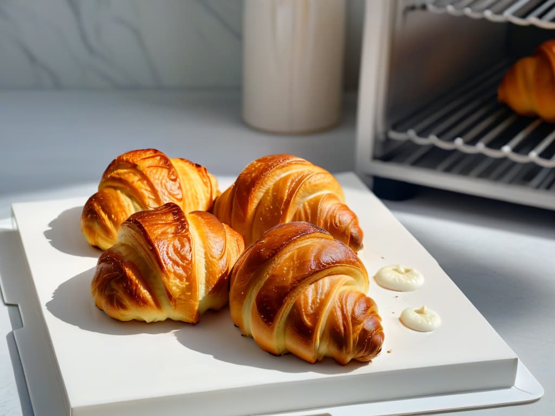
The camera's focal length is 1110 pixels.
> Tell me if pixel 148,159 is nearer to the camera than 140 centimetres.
Yep.
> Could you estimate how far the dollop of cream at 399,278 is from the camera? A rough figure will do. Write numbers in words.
Eighty-three centimetres.
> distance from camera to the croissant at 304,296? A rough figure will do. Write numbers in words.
Seventy-four centimetres.
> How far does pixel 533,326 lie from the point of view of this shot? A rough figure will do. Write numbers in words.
Eighty-four centimetres.
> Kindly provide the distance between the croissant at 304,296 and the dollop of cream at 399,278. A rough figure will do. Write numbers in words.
Twelve centimetres.
